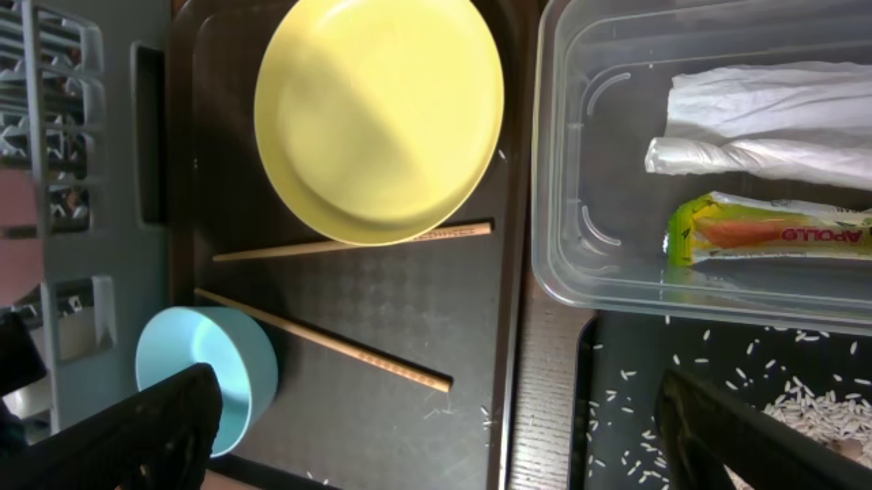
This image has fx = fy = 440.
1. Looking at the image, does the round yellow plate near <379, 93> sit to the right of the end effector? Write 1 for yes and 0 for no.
0
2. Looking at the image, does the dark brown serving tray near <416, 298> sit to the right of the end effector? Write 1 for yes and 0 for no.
0
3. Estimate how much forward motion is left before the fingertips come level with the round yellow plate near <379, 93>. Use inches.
10.0 inches
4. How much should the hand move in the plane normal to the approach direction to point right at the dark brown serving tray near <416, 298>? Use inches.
left: 0.5 inches, down: 3.8 inches
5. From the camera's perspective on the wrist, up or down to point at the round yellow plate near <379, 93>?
up
